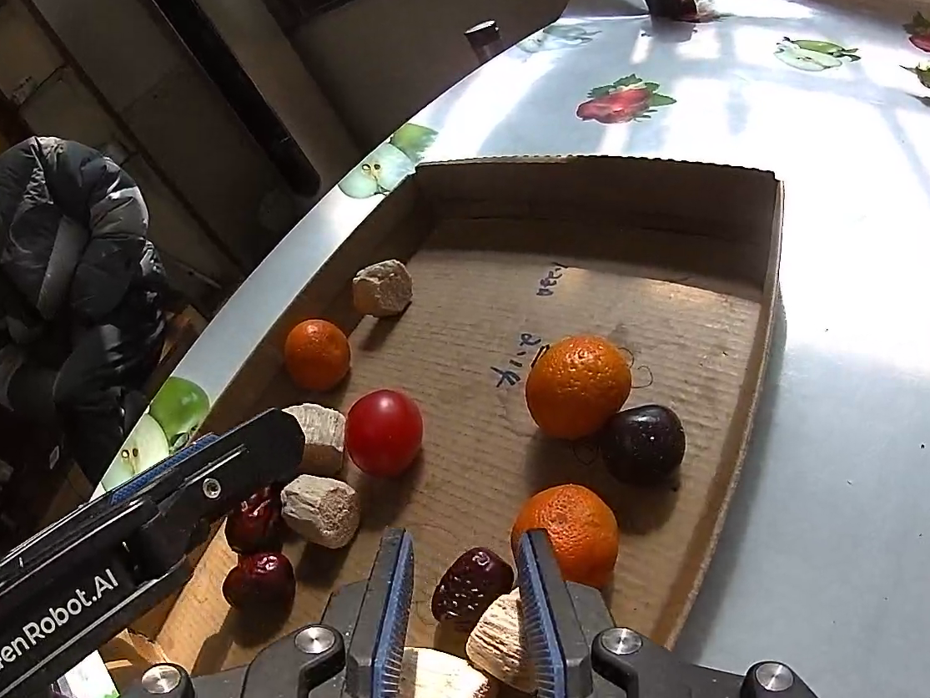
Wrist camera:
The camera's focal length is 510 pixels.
the red tomato span across	2.8 centimeters
Distance (the grey jacket at column 57, row 245, the red tomato at column 382, row 422)	100.4 centimeters
